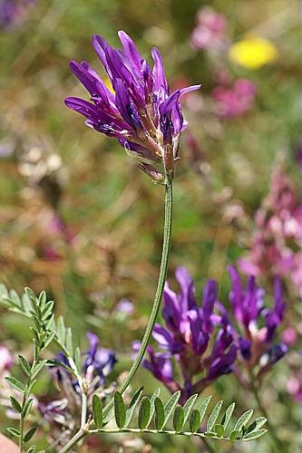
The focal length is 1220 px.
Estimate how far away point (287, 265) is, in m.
0.39
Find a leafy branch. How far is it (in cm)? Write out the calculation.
Position in the image: (178, 419)
Edge pixels: (92, 409), (267, 429)
Span in pixels = √((267 − 92)² + (429 − 409)²) = 176 px
True span ≈ 3.8 cm
Distance from the camera = focal length × true span ÷ span in pixels = 1220 × 3.8 ÷ 176 = 26.3 cm
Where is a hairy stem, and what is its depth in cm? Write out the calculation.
Position in the image: (158, 290)
Edge pixels: (105, 415), (170, 178)
Span in pixels = √((170 − 105)² + (415 − 178)²) = 246 px
True span ≈ 5.0 cm
Distance from the camera = focal length × true span ÷ span in pixels = 1220 × 5.0 ÷ 246 = 24.8 cm
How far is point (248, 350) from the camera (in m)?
0.31
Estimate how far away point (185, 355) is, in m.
0.30
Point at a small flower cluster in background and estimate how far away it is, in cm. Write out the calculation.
Position in the image: (72, 390)
Edge pixels: (49, 434), (102, 348)
Span in pixels = √((102 − 49)² + (434 − 348)²) = 101 px
True span ≈ 2.5 cm
Distance from the camera = focal length × true span ÷ span in pixels = 1220 × 2.5 ÷ 101 = 30.2 cm
